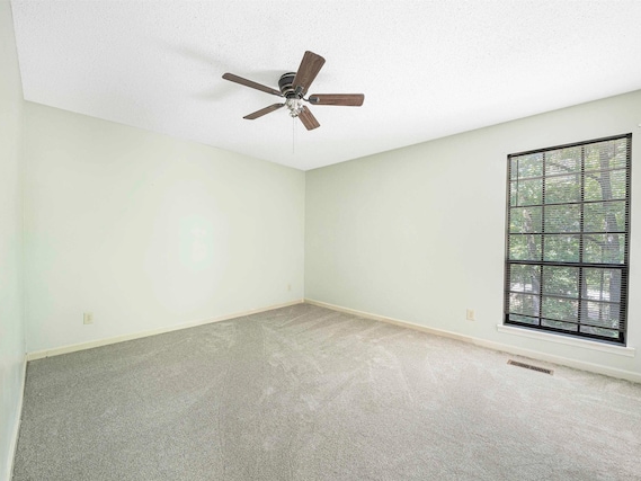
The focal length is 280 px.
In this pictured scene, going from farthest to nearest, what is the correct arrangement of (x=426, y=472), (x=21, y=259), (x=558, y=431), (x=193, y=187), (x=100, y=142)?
(x=193, y=187), (x=100, y=142), (x=21, y=259), (x=558, y=431), (x=426, y=472)

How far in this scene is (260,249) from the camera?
4.61 m

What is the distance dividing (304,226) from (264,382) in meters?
3.30

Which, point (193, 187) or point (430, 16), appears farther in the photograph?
point (193, 187)

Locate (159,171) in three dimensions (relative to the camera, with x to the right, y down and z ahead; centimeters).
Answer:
(-204, -87, 350)

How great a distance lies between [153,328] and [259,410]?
7.28 ft

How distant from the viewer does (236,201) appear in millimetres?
4260

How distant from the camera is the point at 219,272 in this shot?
409 centimetres

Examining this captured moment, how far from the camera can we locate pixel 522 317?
3.09m

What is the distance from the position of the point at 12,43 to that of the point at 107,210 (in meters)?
1.73

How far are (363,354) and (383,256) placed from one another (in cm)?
163

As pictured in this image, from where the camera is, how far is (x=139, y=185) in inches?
132

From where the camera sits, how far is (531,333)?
116 inches

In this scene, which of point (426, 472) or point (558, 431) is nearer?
point (426, 472)

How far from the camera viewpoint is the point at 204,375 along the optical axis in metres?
2.47

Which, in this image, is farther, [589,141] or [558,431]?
[589,141]

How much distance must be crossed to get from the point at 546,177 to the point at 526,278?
1.10 m

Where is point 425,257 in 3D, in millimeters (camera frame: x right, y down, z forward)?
(1398, 228, 3739)

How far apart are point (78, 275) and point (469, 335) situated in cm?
446

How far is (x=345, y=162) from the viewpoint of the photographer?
15.4 feet

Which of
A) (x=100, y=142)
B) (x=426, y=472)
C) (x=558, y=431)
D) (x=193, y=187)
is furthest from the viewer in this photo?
(x=193, y=187)

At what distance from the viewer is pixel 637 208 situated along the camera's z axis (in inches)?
96.6

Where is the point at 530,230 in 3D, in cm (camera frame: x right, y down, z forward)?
(229, -11, 306)
